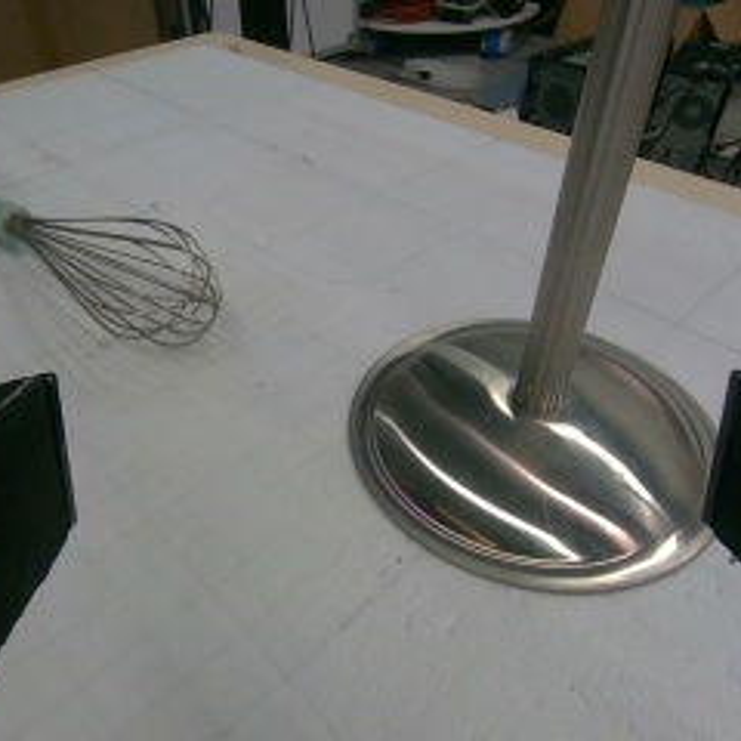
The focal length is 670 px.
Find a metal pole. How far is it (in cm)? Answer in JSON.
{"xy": [631, 47], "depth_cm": 17.7}
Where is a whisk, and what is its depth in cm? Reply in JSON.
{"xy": [131, 267], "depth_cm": 38.0}
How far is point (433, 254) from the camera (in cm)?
37.8
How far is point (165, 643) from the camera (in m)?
0.208
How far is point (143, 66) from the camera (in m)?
0.675
